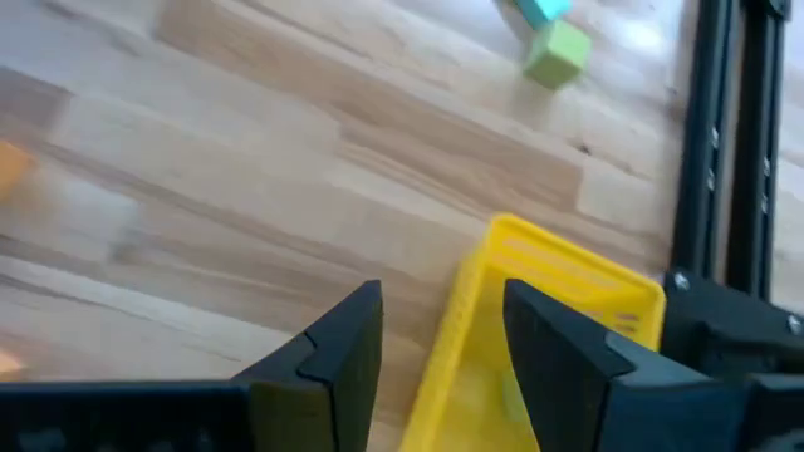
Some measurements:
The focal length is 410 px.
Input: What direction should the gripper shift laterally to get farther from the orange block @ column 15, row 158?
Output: Right
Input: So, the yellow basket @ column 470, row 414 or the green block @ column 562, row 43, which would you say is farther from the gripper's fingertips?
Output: The green block
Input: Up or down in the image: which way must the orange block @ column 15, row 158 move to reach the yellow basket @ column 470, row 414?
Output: Down
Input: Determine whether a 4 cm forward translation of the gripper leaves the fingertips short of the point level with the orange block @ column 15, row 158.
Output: Yes
